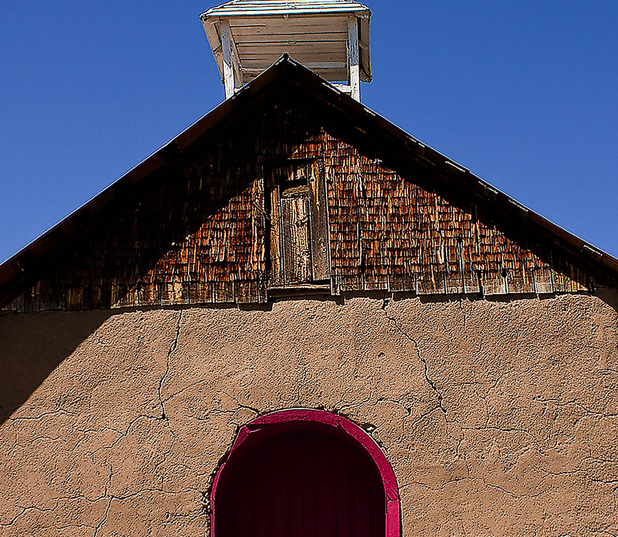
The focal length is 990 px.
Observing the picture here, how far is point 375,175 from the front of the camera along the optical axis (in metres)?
10.9

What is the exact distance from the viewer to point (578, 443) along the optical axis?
31.8ft

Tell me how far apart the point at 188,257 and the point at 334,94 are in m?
2.42

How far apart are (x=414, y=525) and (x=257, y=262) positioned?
319 centimetres

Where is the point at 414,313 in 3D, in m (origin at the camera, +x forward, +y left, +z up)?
(10.22, -1.10, -0.47)

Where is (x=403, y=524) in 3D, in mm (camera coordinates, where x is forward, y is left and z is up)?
(9538, -922, -2496)

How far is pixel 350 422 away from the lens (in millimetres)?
9911

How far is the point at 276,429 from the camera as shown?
1015 centimetres

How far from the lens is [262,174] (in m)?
11.0

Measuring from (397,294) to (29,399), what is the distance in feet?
13.1

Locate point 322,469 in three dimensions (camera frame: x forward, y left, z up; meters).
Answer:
(10.64, -0.15, -2.18)

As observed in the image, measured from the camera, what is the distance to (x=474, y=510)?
957cm

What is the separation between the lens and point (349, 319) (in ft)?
33.7

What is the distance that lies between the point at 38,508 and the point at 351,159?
4.96m

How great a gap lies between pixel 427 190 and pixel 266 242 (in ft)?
6.03

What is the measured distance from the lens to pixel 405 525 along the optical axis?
31.3 feet

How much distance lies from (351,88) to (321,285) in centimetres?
454

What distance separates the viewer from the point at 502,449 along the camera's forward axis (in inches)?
383
